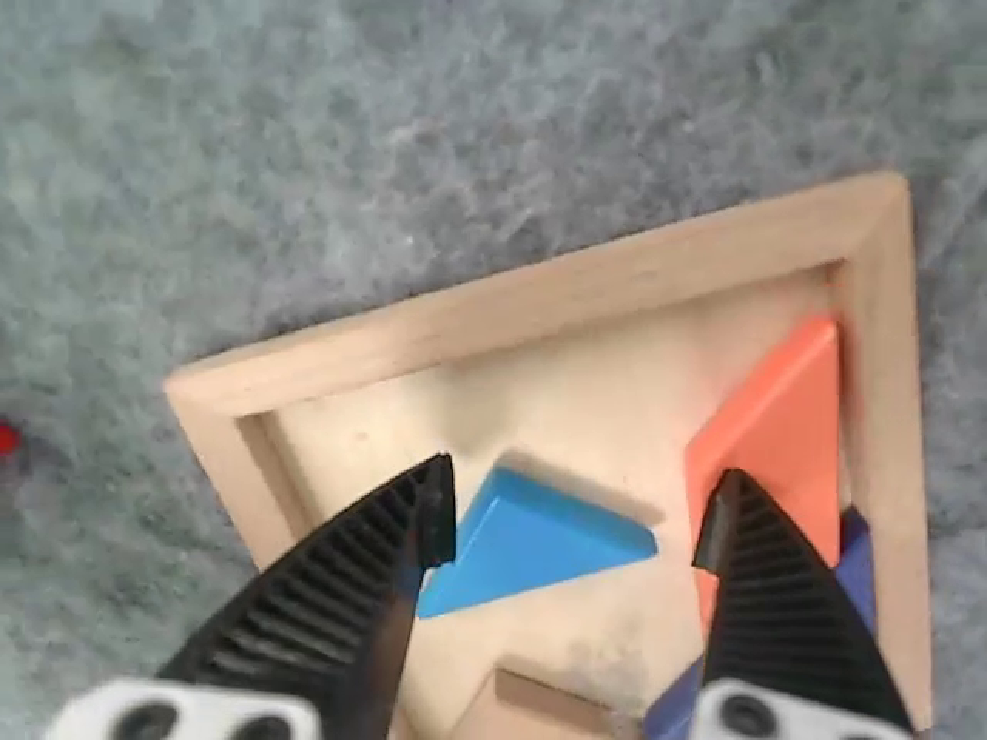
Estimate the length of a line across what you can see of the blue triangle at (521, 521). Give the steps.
Real size: about 2.4 cm
Edge pixels: (507, 470), (539, 586)
Apparent size = sqrt((539 - 507)^2 + (586 - 470)^2) = 120 px
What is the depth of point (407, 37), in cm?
9.9
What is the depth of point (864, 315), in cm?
10.8
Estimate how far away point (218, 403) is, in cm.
11.6
